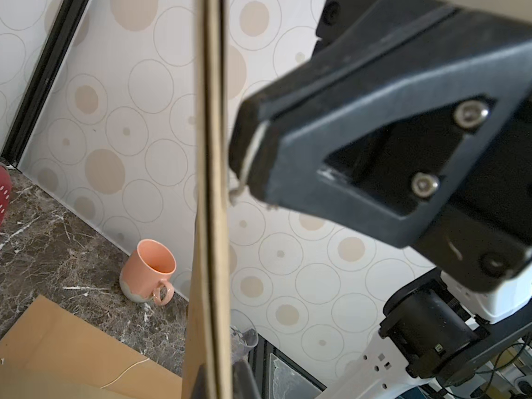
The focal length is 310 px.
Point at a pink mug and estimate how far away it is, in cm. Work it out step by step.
Pixel: (138, 285)
Edges: (122, 268), (172, 274)
Apparent size = sqrt((172 - 122)^2 + (274 - 268)^2) = 50 px
Physical size: about 10.3 cm
Distance = focal length * physical size / apparent size = 310 * 10.3 / 50 = 63.9 cm
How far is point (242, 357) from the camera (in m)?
0.71
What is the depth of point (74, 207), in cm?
80.3
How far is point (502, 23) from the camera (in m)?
0.08
